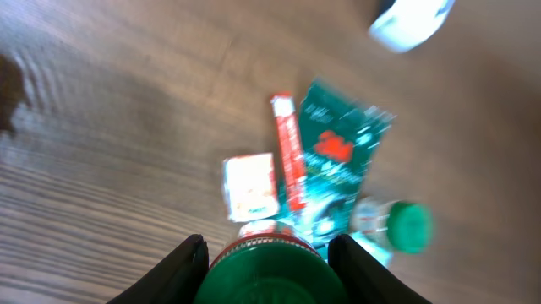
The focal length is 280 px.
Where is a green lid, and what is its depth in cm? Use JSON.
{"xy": [410, 219], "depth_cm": 35.5}
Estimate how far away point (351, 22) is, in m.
0.43
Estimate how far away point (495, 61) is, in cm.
61.0
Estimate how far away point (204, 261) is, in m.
0.08
